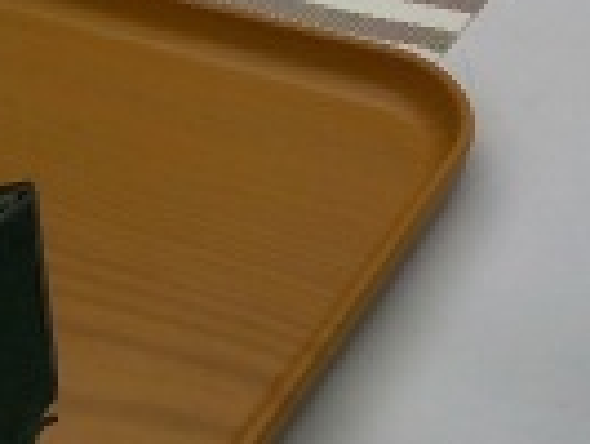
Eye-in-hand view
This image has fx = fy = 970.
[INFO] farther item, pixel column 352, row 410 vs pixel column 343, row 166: Pixel column 343, row 166.
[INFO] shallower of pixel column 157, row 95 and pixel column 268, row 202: Pixel column 268, row 202.
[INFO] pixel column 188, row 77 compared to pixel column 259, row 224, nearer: Pixel column 259, row 224.
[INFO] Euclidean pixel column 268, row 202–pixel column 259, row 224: 7 mm.
